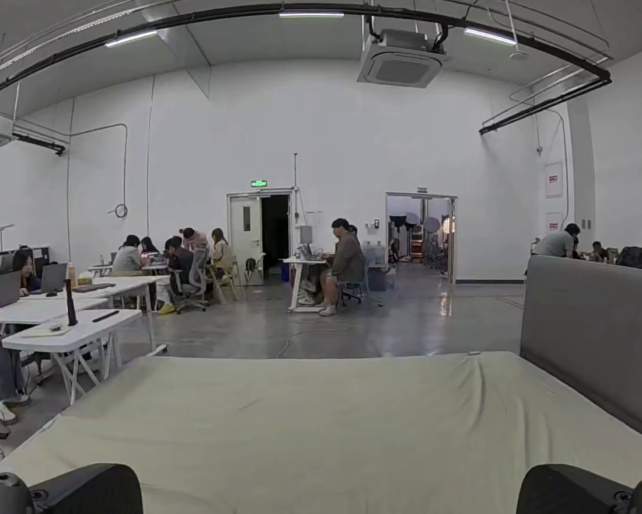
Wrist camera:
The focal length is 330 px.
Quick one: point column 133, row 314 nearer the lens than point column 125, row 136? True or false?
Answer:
true
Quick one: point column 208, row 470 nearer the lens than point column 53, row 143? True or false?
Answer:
true
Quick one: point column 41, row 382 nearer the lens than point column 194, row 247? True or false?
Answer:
true
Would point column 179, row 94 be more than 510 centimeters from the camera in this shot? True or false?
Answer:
true
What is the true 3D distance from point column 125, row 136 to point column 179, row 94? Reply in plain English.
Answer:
The 3D distance between point column 125, row 136 and point column 179, row 94 comes to 163 centimeters.
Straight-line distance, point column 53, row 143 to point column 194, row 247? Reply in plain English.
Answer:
A string stretched from point column 53, row 143 to point column 194, row 247 would measure 575 centimeters.
